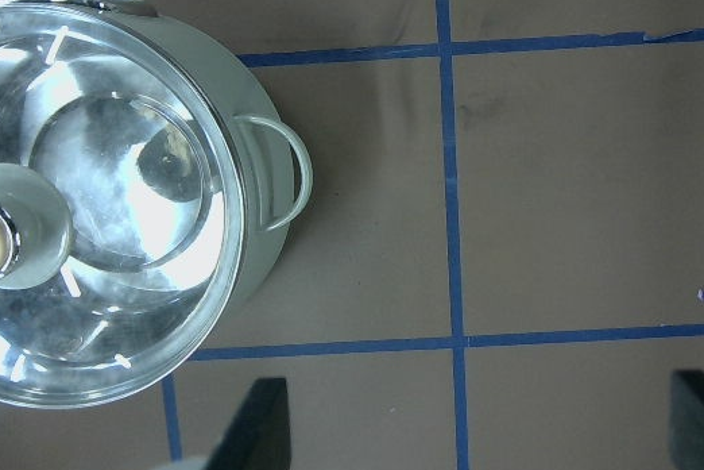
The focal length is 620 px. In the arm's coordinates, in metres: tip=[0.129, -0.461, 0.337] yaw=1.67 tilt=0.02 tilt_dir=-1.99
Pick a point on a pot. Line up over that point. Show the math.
Pot: pixel (144, 151)
Spot straight below the gripper: (452, 193)
Gap right in the image: about -0.220 m
Gap up in the image: about 0.041 m
Image right, in the arm's axes = (cos(yaw), sin(yaw)) = (cos(1.67), sin(1.67)) = (-0.099, 0.995)
Image up, in the arm's axes = (-sin(yaw), cos(yaw)) = (-0.995, -0.099)
Move = gap right * image right + gap up * image up = -0.220 * (-0.099, 0.995) + 0.041 * (-0.995, -0.099) = (-0.019, -0.223) m
Goal = tip + move = (0.129, -0.461) + (-0.019, -0.223) = (0.110, -0.684) m
Length of the move = sqrt((-0.019)^2 + (-0.223)^2) = 0.224 m
Lined up before the move (within 0.02 m)? 0.224 >= 0.02, so no
